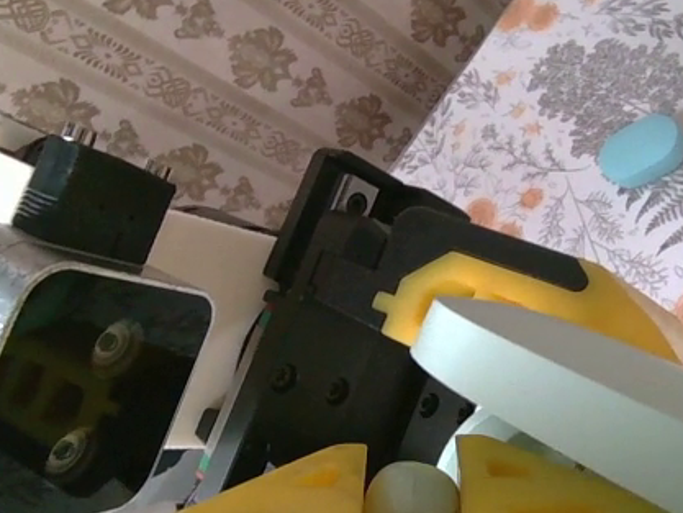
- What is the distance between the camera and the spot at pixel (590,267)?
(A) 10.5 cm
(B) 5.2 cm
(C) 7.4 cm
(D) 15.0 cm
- A
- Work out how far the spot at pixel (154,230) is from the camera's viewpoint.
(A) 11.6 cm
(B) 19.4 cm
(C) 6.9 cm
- A
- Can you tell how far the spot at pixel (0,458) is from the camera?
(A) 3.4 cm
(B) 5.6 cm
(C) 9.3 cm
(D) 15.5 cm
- C
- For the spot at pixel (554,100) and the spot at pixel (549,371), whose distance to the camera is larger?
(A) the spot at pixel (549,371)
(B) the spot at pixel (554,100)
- B
